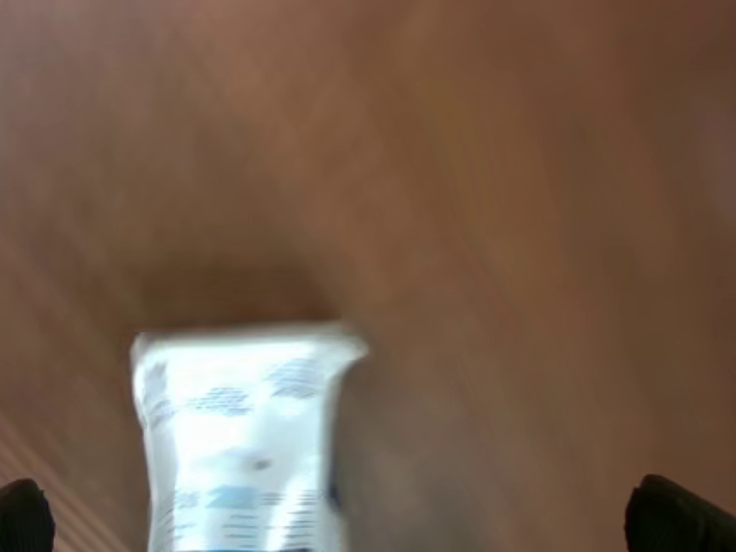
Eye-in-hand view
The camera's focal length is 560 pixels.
1. Approach-axis distance from fingertips to the packet, please. Report lengths in mm.
The axial distance from the jaws to the packet is 99 millimetres.
2. For the packet, what's the left/right correction for the gripper in mm?
Laterally, the packet lies away from the gripper tips by 38 millimetres to the left.
